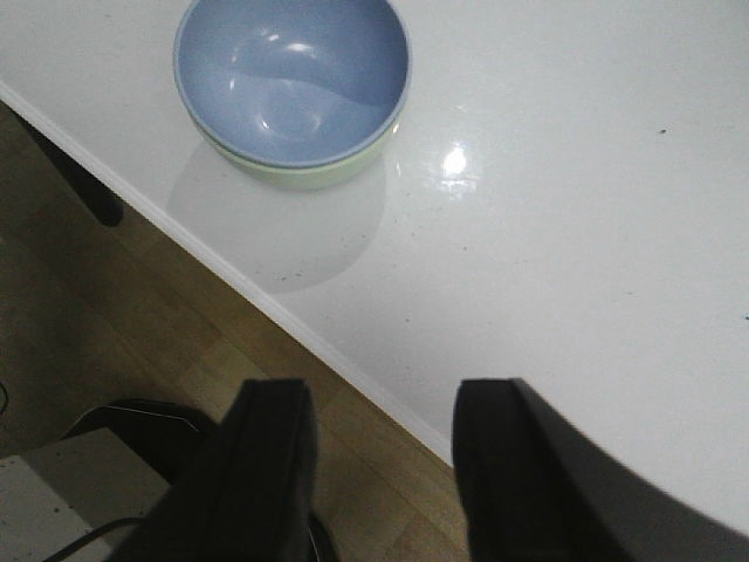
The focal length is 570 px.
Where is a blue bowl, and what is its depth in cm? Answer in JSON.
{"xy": [289, 82], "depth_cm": 39.0}
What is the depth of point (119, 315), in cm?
115.2
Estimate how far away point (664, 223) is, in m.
0.377
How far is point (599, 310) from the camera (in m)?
0.354
